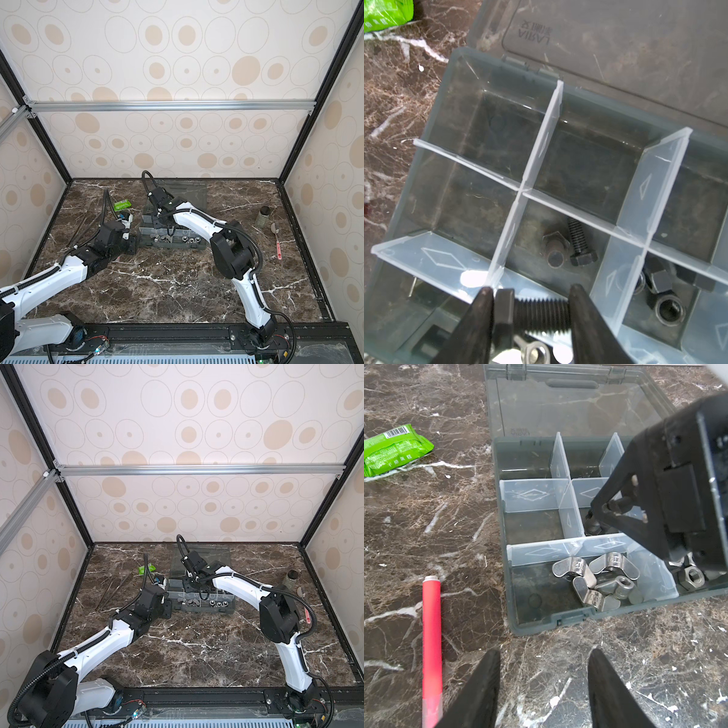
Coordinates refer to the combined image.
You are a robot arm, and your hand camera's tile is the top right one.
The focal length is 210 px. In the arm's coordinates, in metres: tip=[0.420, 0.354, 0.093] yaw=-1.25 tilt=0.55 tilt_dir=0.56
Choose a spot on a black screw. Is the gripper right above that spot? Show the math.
Black screw: pixel (540, 315)
Spot straight below the gripper: (529, 297)
Error right in the image ≈ 0.005 m
Error up in the image ≈ -0.005 m
Image right, in the arm's axes = (cos(yaw), sin(yaw)) = (cos(-1.25), sin(-1.25)) = (0.315, -0.949)
Image up, in the arm's axes = (-sin(yaw), cos(yaw)) = (0.949, 0.315)
Move = error right · image right + error up · image up = 0.005 · (0.315, -0.949) + (-0.005) · (0.949, 0.315) = (-0.003, -0.006) m
Target = tip + move = (0.420, 0.354) + (-0.003, -0.006) = (0.417, 0.348) m
Distance to move = √((-0.003)² + (-0.006)²) = 0.007 m
Lined up (within 0.02 m)? 0.007 < 0.02, so yes
